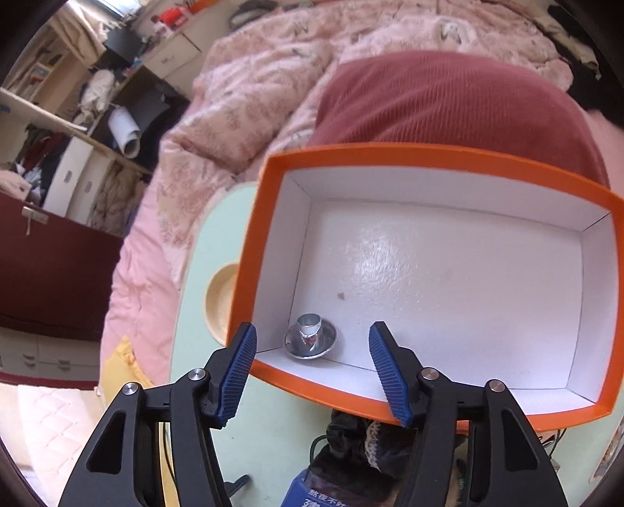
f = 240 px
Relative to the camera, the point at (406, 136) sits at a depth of 14.6 centimeters.
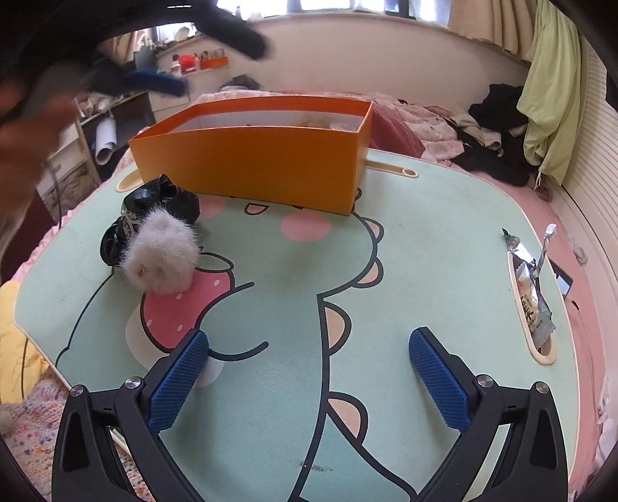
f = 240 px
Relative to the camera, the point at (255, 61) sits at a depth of 106.6 centimeters.
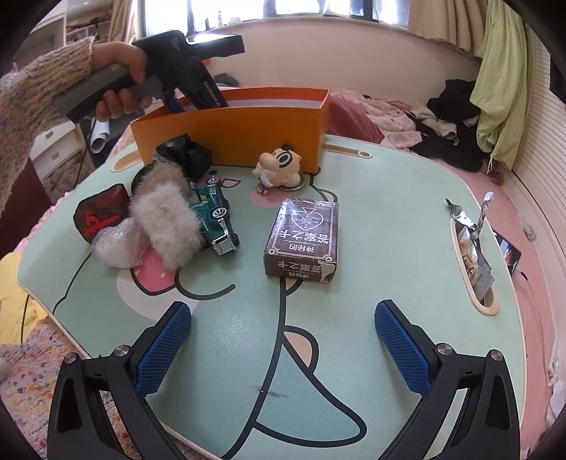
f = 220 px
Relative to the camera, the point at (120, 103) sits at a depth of 14.1 centimeters.
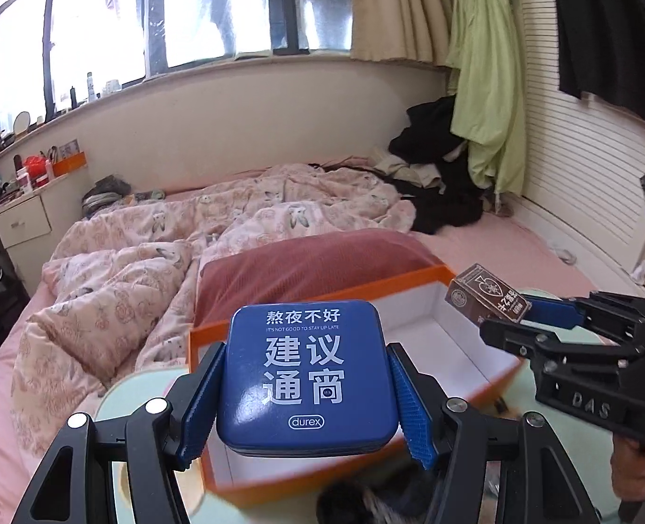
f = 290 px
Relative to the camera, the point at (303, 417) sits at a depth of 8.6 centimeters.
